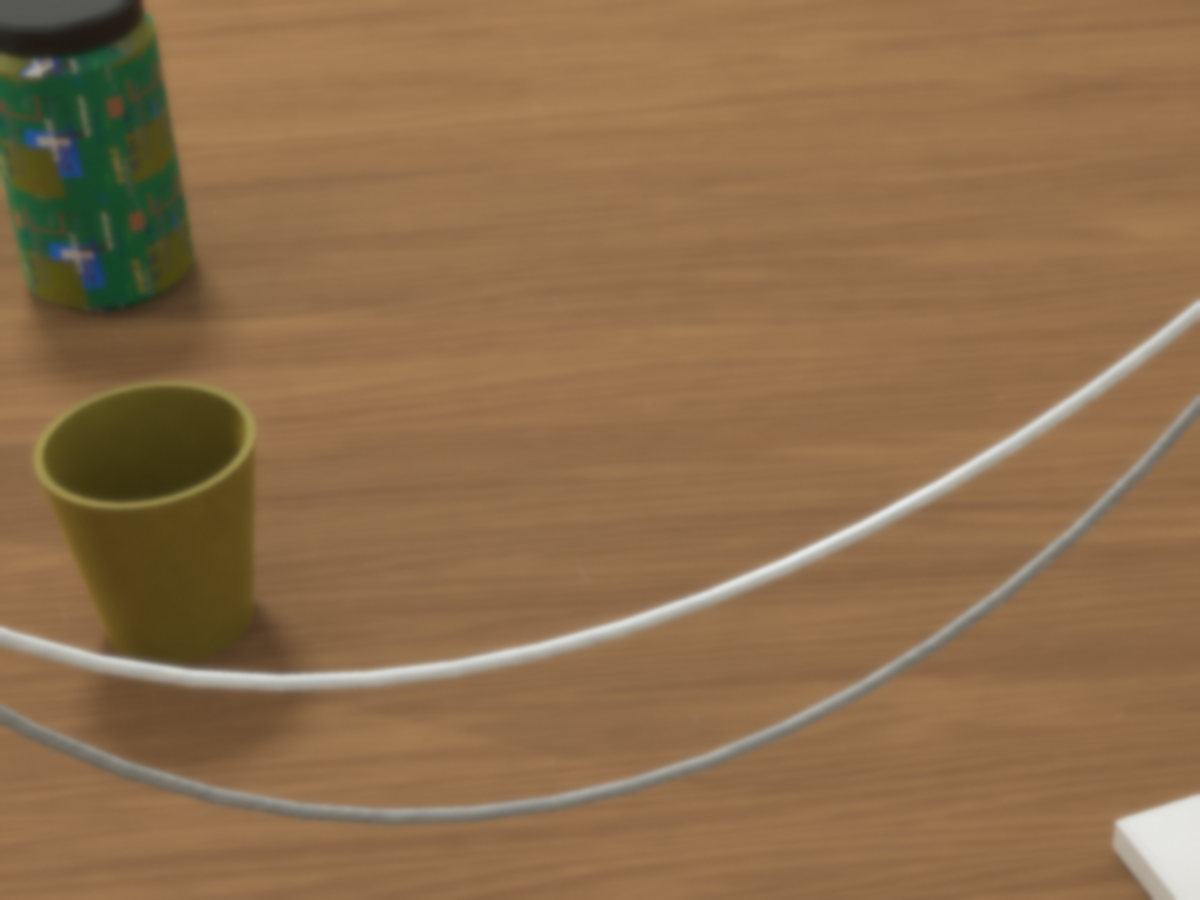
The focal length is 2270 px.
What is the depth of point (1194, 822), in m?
0.695
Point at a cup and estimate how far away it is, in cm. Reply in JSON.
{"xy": [166, 548], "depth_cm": 76.4}
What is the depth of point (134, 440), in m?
0.816
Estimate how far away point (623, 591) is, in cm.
82.5
